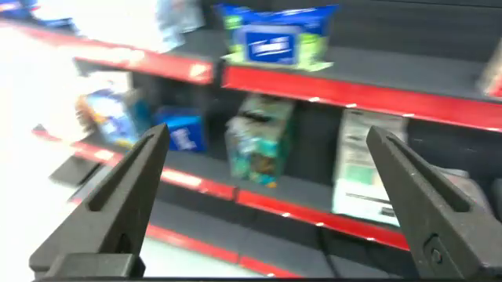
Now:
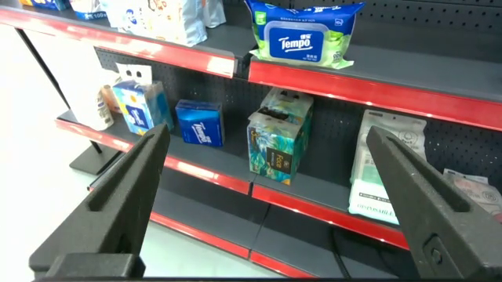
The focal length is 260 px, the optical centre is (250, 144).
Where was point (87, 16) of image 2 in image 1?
[53, 24]
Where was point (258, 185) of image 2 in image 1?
[244, 189]
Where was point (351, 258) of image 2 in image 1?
[341, 257]
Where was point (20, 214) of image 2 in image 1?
out of view
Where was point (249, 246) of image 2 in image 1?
[238, 250]
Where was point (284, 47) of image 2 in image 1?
[258, 51]
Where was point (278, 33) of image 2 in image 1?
[252, 37]
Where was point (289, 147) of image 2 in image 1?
[272, 150]
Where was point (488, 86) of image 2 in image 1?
[460, 84]
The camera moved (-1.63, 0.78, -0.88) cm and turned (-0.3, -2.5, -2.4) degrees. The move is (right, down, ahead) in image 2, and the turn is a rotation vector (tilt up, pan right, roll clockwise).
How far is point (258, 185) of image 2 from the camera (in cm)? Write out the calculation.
Match in image 1: (244, 189)
Lens distortion: small
With the camera's turn undone = (244, 189) rotated by (0.3, 2.5, 2.4) degrees = (253, 188)
Shift in x = 253 − 258 = -5 px, too small to triangulate
Depth by eye ≈ 75.9 cm
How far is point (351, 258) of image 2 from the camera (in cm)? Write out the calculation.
Match in image 1: (341, 257)
Lens distortion: small
With the camera's turn undone = (341, 257) rotated by (0.3, 2.5, 2.4) degrees = (349, 261)
Shift in y = 261 − 258 = 3 px, too small to triangulate
Depth by eye ≈ 94.9 cm
